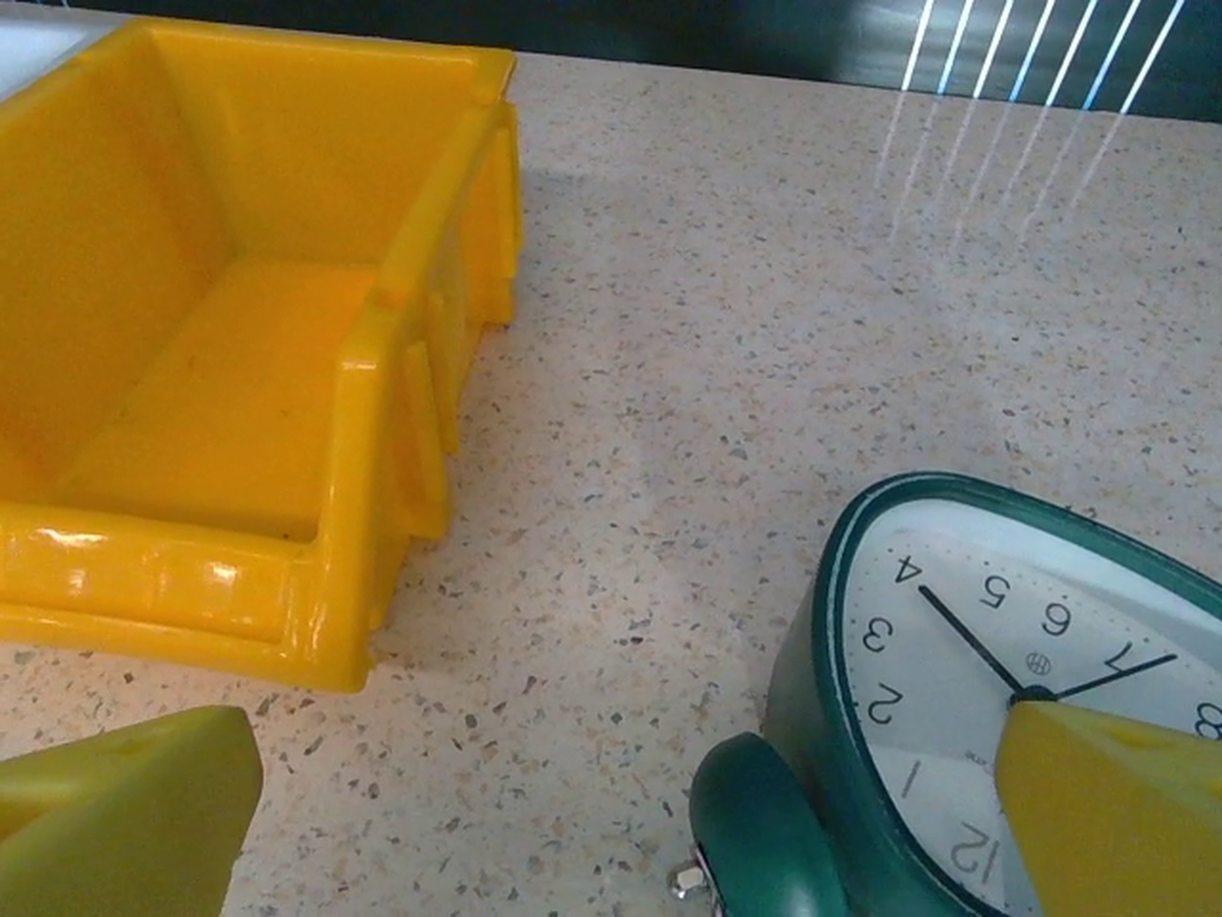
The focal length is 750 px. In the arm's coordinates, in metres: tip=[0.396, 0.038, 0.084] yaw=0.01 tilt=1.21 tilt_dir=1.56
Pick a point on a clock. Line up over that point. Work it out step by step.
Clock: pixel (965, 600)
Where the gripper would land: (610, 893)
Error right in the picture: about 0.065 m
Error up in the picture: about 0.037 m
Picture right, in the arm's axes = (cos(yaw), sin(yaw)) = (cos(0.01), sin(0.01)) = (1.000, 0.010)
Picture up, in the arm's axes = (-sin(yaw), cos(yaw)) = (-0.010, 1.000)
Move = error right * picture right + error up * picture up = 0.065 * (1.000, 0.010) + 0.037 * (-0.010, 1.000) = (0.065, 0.038) m
New position = tip + move = (0.396, 0.038) + (0.065, 0.038) = (0.461, 0.076) m
Distance to move = sqrt(0.065^2 + 0.038^2) = 0.075 m
Lined up to begin with (within 0.02 m)? 0.075 >= 0.02, so no
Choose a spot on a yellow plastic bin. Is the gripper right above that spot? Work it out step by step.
Yellow plastic bin: pixel (260, 228)
Where the gripper would land: (610, 893)
Error right in the picture: about -0.125 m
Error up in the picture: about 0.205 m
Picture right, in the arm's axes = (cos(yaw), sin(yaw)) = (cos(0.01), sin(0.01)) = (1.000, 0.010)
Picture up, in the arm's axes = (-sin(yaw), cos(yaw)) = (-0.010, 1.000)
Move = error right * picture right + error up * picture up = -0.125 * (1.000, 0.010) + 0.205 * (-0.010, 1.000) = (-0.127, 0.204) m
New position = tip + move = (0.396, 0.038) + (-0.127, 0.204) = (0.269, 0.242) m
Distance to move = sqrt((-0.127)^2 + 0.204^2) = 0.240 m
Lined up (within 0.02 m)? 0.240 >= 0.02, so no
